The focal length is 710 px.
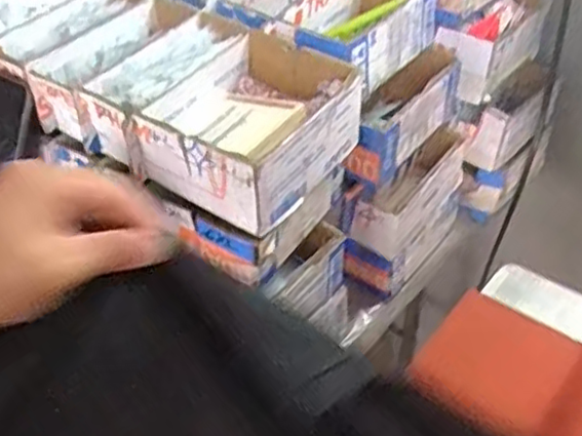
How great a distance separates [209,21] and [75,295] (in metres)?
0.414

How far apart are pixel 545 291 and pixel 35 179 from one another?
0.520 metres

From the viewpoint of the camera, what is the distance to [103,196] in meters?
0.385

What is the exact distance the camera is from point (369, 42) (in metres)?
0.675

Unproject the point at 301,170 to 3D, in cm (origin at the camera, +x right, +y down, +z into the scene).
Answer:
(0.9, -4.0, 60.2)

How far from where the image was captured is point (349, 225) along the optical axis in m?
0.778

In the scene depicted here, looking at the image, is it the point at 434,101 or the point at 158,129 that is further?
the point at 434,101

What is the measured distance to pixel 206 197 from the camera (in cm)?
61.0

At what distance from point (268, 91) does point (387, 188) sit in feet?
0.712

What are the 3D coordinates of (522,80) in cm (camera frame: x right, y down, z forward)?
(30.3, -18.0, 94.0)

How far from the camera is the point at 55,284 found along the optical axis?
1.197ft

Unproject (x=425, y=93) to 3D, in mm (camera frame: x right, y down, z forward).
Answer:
(139, -129, 741)

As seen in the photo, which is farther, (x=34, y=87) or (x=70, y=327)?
(x=34, y=87)

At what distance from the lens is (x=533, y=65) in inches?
36.61

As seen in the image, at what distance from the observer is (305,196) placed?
0.631 m

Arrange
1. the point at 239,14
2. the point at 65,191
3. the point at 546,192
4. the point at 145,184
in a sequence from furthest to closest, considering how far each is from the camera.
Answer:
the point at 546,192 → the point at 239,14 → the point at 145,184 → the point at 65,191

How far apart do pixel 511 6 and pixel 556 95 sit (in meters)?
0.155

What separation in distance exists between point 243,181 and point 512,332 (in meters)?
0.274

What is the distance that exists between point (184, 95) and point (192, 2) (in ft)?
0.591

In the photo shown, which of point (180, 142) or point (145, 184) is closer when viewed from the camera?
point (180, 142)

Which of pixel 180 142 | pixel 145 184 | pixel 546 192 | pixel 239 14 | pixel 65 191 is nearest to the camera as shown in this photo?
pixel 65 191

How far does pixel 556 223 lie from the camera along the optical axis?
1.023m

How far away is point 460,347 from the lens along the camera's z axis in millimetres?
629
